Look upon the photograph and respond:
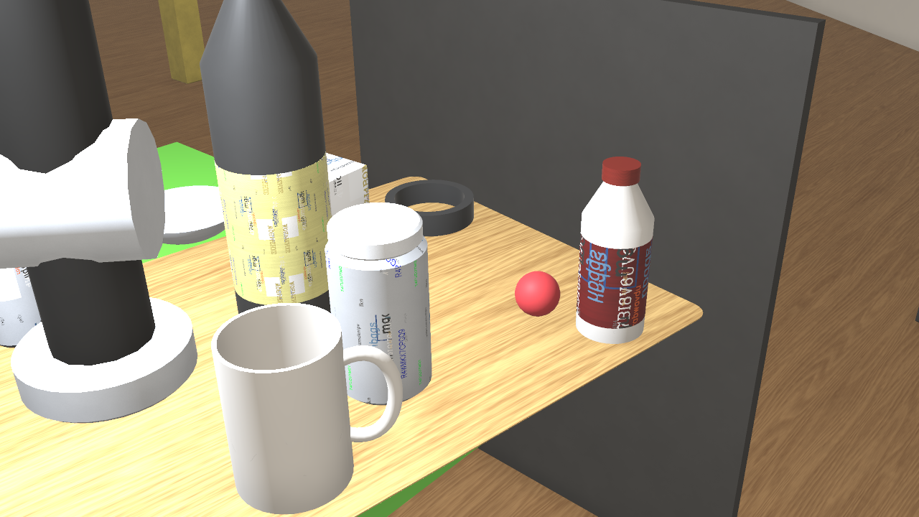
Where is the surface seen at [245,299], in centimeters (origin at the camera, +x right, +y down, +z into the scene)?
(-17.7, 3.4, 73.0)

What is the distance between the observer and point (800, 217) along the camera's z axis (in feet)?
7.70

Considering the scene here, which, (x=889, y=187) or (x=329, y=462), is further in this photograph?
(x=889, y=187)

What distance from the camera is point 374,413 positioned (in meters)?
0.66

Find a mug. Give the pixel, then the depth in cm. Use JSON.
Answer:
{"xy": [292, 405], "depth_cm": 52.9}

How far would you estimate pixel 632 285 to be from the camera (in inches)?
28.03

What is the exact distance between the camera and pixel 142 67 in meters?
3.76

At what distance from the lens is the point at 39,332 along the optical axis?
70.0 cm

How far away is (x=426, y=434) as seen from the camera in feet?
2.08

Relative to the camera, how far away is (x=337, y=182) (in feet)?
2.94

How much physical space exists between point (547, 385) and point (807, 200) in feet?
6.54

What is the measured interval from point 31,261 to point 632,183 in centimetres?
44.3

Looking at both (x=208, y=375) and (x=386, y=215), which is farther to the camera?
(x=208, y=375)

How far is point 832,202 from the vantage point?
243.0 centimetres

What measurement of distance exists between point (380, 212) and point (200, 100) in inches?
114.00

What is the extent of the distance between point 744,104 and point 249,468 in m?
0.69

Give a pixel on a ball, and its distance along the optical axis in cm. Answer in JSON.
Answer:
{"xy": [537, 294], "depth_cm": 75.2}

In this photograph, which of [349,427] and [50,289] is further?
[50,289]

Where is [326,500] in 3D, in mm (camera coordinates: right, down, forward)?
(-87, 158, 574)
